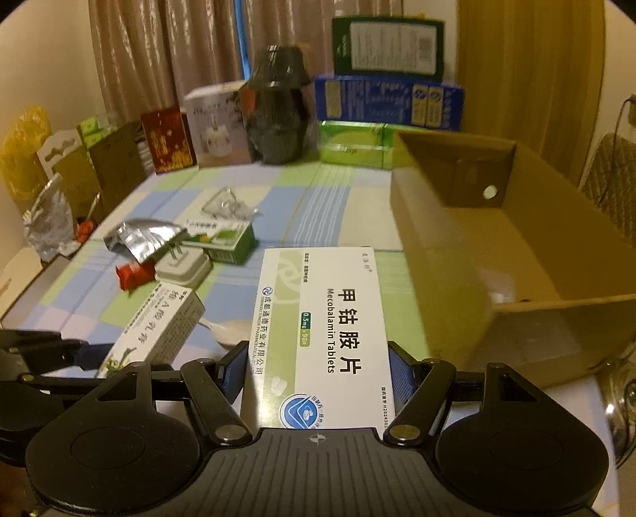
Kindly provide the distance between the open brown cardboard box seen at [497, 255] and pixel [472, 388]. In cm, please.
Answer:
36.2 centimetres
For this image, is the open brown cardboard box seen at [497, 255] less than 20 centimetres away from the camera? Yes or no?
Answer:
No
Please verify whether the lens is less than 30 centimetres from the ointment box seen at [159, 326]. Yes or no?
Answer:
Yes
Work out how far the ointment box seen at [159, 326] is from pixel [164, 75]. In cm, please.
Answer:
169.4 centimetres
Tell me the distance from the viewpoint to pixel [472, 388]. In cm, please.
Answer:
7.6 centimetres
Is pixel [164, 75] farther from the camera than pixel [260, 325]? Yes or no?
Answer:
Yes
How far is pixel [427, 265] from where the picture was taken (cm)?
Answer:
26.8 centimetres
